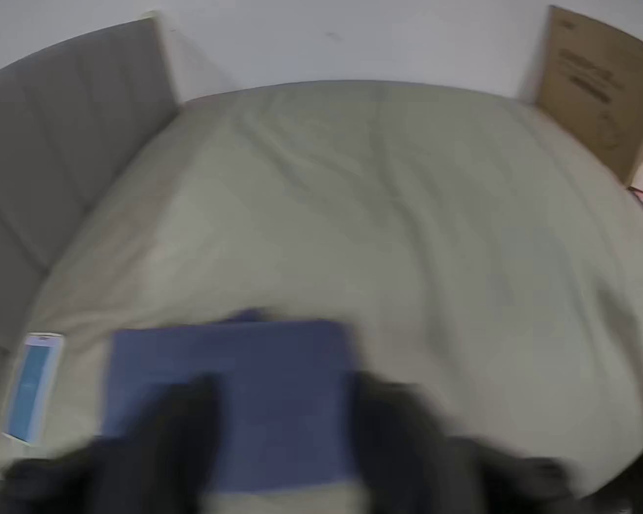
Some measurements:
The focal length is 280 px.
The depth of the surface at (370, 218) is 360 mm.
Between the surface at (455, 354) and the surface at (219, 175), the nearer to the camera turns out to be the surface at (455, 354).
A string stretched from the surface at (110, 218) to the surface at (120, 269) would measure 132 mm.
